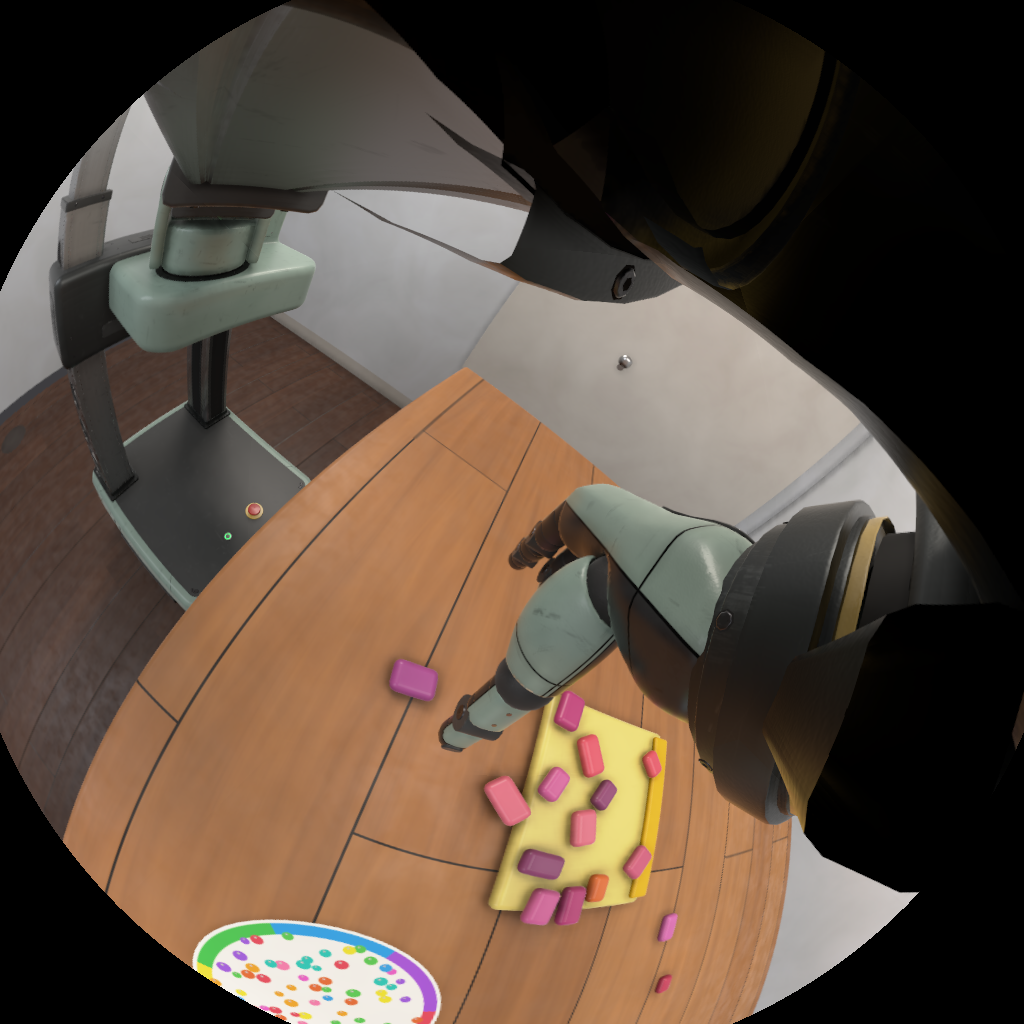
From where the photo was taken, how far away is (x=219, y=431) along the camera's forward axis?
0.675 m

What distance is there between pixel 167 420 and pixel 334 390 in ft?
2.931

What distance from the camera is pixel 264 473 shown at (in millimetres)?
715

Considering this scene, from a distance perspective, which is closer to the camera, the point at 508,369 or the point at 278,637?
the point at 278,637

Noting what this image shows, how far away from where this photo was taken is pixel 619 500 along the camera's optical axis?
0.106 meters

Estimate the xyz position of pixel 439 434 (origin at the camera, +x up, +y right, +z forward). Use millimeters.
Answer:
(113, -105, 472)

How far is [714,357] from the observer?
1059mm

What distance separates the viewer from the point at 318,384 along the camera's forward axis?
134.8cm

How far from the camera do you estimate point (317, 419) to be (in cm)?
123.9

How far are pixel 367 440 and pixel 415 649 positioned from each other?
255mm

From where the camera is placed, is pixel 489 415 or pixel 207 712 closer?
pixel 207 712

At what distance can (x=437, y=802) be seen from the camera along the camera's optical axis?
0.647ft

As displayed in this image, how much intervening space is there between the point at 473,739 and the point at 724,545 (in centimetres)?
12.1

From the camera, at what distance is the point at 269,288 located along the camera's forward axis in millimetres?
339

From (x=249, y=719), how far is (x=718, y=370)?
155.0 centimetres

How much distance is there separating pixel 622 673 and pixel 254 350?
1.945 meters

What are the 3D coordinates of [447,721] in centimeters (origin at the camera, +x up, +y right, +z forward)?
(-9.2, -2.8, 12.6)

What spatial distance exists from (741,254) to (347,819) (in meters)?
0.324

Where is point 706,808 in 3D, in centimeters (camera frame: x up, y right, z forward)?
(-46.9, 30.8, 31.8)

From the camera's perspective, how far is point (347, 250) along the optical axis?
111.2cm

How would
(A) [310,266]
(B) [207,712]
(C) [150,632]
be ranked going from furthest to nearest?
(C) [150,632], (A) [310,266], (B) [207,712]

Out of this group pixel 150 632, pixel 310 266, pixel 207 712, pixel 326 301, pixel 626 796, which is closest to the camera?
pixel 207 712

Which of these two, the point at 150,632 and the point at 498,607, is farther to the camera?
the point at 150,632
